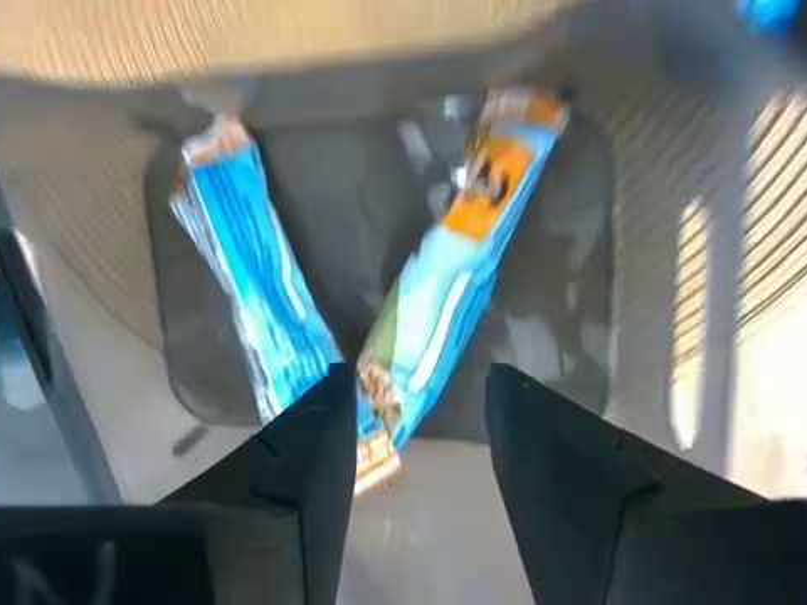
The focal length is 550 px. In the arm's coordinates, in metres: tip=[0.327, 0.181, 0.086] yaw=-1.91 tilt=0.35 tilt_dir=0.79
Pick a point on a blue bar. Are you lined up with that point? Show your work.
Blue bar: pixel (249, 268)
Going straight down, the gripper lands at: (481, 313)
Gap right in the picture ≈ -0.075 m
Gap up in the picture ≈ 0.013 m
Picture right, in the arm's axes = (cos(yaw), sin(yaw)) = (cos(-1.91), sin(-1.91)) = (-0.333, -0.943)
Picture up, in the arm's axes = (-sin(yaw), cos(yaw)) = (0.943, -0.333)
Move = gap right × picture right + gap up × picture up = -0.075 × (-0.333, -0.943) + 0.013 × (0.943, -0.333) = (0.037, 0.066) m
Goal = tip + move = (0.327, 0.181) + (0.037, 0.066) = (0.364, 0.247) m
Distance to move = √(0.037² + 0.066²) = 0.076 m
Lined up (within 0.02 m)? 0.076 ≥ 0.02, so no
